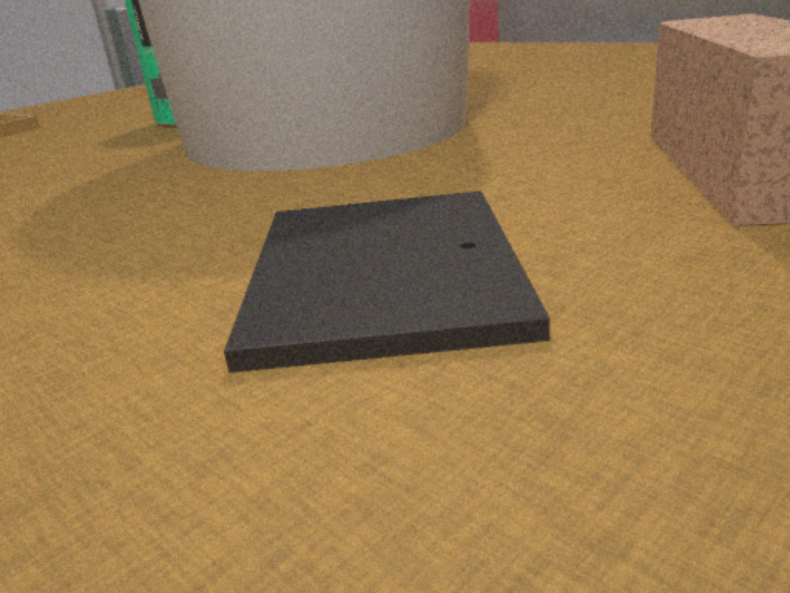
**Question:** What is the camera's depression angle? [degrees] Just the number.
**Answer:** 26

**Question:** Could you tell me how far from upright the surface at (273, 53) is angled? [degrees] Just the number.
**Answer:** 4

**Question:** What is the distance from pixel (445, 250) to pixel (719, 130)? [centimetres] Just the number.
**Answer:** 13.3

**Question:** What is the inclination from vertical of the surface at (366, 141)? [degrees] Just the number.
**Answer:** 5

